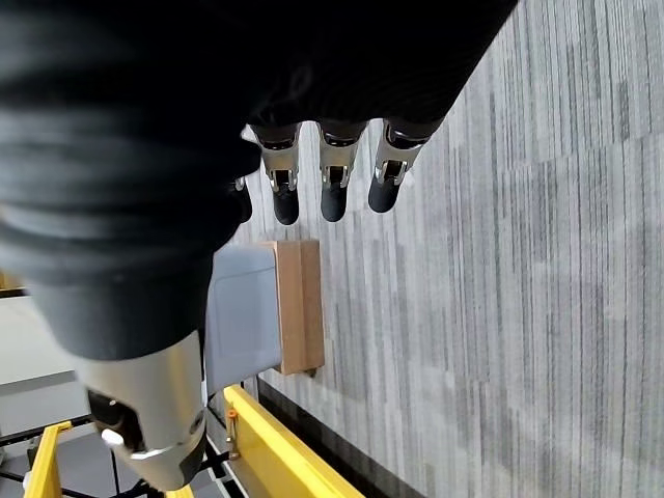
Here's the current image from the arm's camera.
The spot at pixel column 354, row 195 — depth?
approx. 84.6 centimeters

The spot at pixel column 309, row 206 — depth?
approx. 100.8 centimeters

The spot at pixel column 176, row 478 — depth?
approx. 9.2 centimeters

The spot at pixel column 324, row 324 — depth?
approx. 102.4 centimeters

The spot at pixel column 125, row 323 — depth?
approx. 6.1 centimeters

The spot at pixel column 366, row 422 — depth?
approx. 92.0 centimeters

